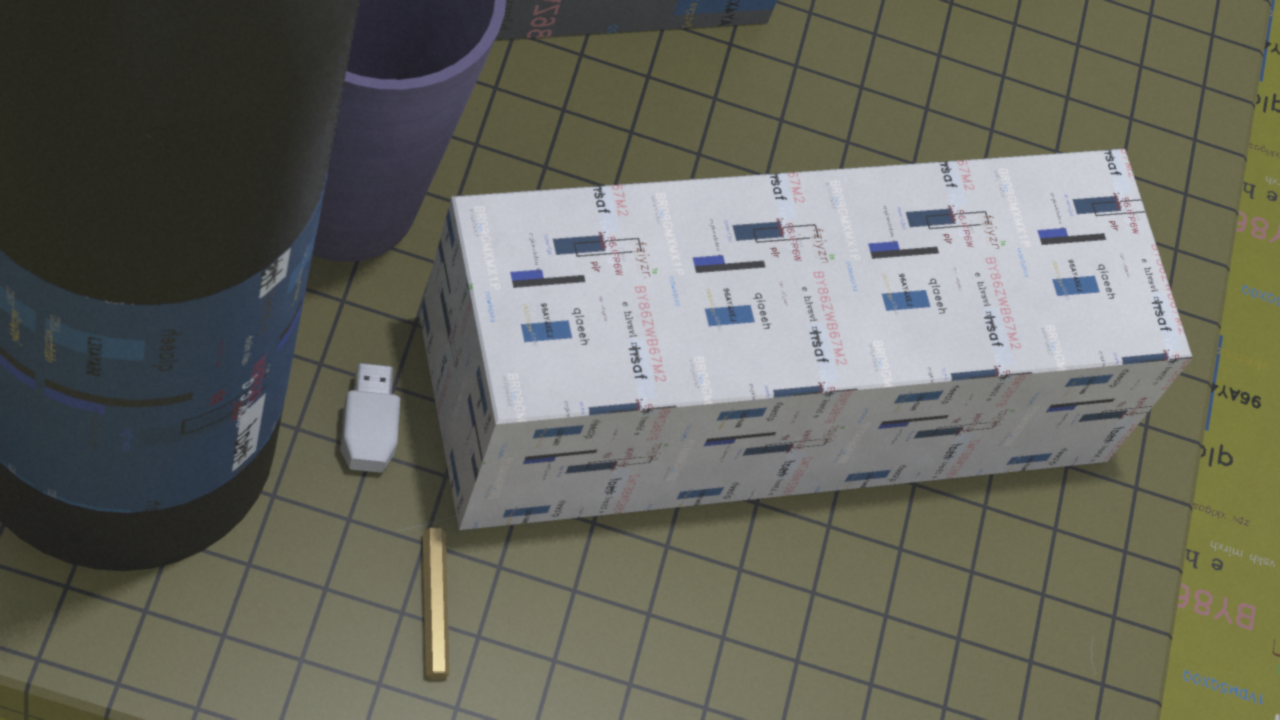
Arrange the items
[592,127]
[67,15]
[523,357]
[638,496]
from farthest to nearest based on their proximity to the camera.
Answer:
[592,127], [638,496], [523,357], [67,15]

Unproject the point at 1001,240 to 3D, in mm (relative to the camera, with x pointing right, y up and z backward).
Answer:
(104, 34, -765)

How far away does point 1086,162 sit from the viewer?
78.4 cm

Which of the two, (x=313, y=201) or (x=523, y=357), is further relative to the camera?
(x=523, y=357)

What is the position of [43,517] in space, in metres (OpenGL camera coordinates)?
(-0.161, -0.043, -0.717)

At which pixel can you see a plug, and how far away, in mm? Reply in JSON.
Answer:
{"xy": [370, 419], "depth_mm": 764}

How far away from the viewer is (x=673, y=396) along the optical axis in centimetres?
71.9

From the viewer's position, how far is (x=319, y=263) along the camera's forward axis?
0.80 meters

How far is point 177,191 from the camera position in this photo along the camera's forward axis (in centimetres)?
56.4

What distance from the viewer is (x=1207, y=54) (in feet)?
2.97

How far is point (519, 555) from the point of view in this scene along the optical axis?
76.7cm

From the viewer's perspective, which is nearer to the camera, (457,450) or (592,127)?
(457,450)

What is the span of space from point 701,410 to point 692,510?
0.222ft

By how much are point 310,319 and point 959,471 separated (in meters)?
0.20

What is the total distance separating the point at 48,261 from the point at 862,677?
288 mm

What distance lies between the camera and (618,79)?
851 millimetres

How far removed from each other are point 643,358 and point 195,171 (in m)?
0.19

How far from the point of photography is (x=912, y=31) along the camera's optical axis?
884 millimetres
